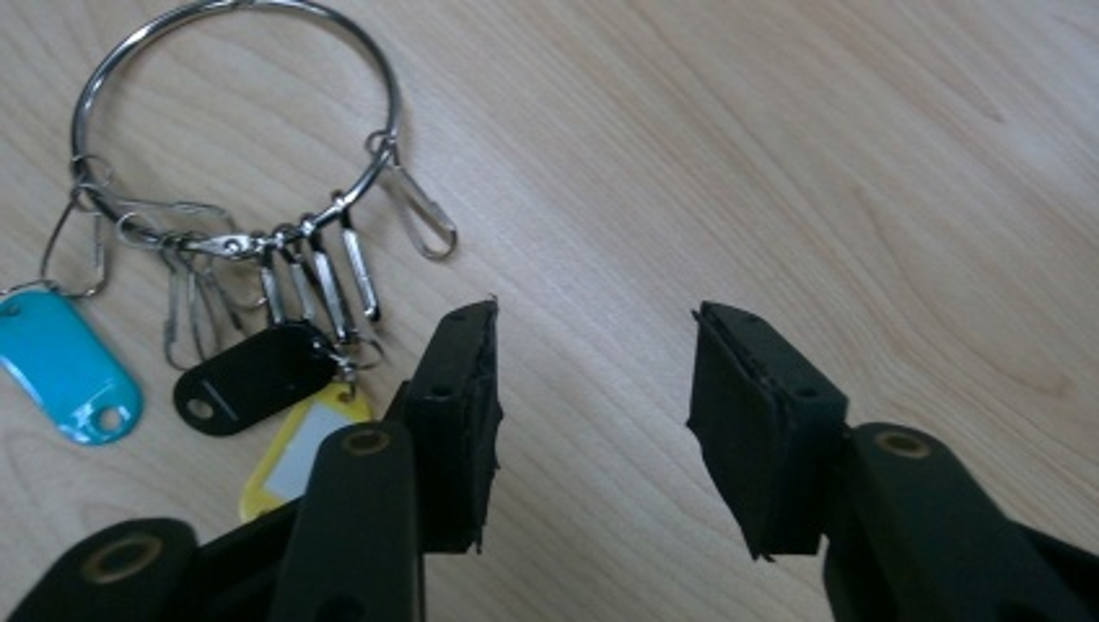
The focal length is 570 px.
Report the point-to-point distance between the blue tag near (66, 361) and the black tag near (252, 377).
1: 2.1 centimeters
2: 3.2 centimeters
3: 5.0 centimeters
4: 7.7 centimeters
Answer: 3
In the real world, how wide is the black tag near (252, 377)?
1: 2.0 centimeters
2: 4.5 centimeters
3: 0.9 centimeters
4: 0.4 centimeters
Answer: 1
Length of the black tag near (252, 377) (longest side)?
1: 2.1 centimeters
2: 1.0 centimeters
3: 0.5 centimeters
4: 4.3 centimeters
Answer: 4
